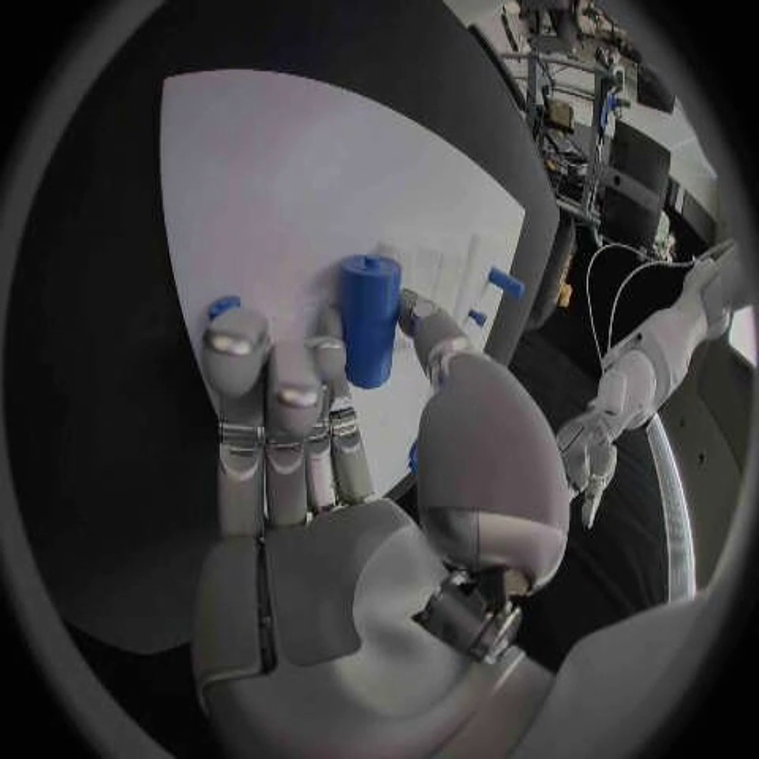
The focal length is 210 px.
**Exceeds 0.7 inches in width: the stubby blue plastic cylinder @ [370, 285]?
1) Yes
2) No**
1

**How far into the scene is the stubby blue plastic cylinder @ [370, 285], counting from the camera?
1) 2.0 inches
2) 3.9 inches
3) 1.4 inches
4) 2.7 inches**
2

